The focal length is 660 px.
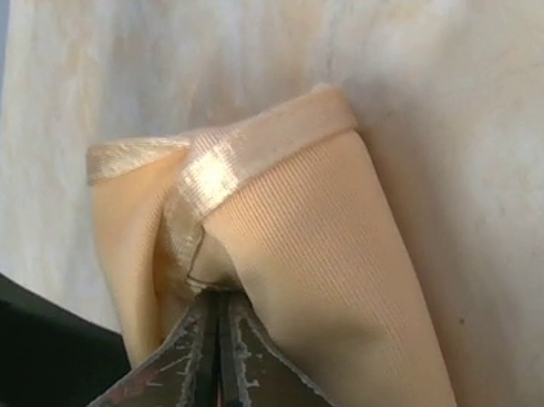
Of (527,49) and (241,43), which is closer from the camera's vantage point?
(527,49)

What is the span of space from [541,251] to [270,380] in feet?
0.134

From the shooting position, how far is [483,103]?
9.7 centimetres

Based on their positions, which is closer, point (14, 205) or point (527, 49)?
point (527, 49)

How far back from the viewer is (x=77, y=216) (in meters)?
0.273

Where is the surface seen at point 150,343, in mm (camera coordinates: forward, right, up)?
(141, -26, -30)

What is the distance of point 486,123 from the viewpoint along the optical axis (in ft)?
0.318

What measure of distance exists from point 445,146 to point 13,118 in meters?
0.314

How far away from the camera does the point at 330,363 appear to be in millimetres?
112

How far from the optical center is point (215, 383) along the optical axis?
9.8 centimetres

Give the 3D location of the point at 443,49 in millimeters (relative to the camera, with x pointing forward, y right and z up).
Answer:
(103, 26, 24)

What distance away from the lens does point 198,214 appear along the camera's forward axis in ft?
0.388

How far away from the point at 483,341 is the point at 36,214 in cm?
28.2

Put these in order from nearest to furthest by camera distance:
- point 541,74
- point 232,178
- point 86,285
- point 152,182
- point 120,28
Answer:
point 541,74 < point 232,178 < point 152,182 < point 120,28 < point 86,285

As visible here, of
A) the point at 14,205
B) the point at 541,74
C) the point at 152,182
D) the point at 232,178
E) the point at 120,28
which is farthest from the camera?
the point at 14,205

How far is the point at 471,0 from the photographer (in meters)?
0.098

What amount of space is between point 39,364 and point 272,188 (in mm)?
95

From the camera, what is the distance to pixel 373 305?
10.8 cm

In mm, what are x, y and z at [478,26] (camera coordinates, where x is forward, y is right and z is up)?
(97, 30, 25)

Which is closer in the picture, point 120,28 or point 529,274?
point 529,274

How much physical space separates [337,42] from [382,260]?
4.2 cm

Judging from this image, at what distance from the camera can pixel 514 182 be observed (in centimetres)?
9.4

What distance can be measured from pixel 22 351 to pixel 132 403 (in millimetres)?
99
